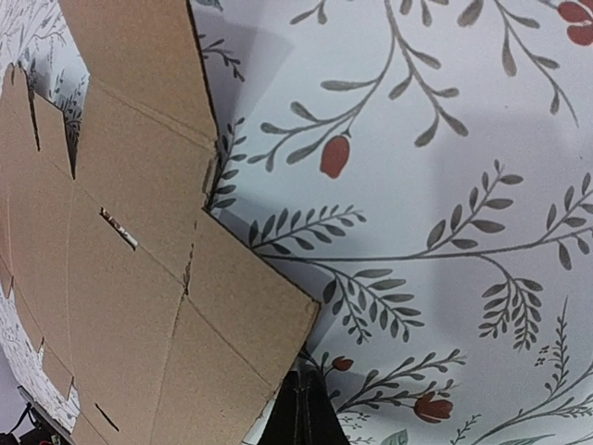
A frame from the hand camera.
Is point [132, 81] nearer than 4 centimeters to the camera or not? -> no
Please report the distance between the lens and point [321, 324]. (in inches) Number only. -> 3.5
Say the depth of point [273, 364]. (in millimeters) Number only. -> 94
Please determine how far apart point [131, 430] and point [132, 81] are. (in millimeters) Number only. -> 216
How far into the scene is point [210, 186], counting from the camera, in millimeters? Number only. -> 94
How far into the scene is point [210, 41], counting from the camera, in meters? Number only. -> 0.089
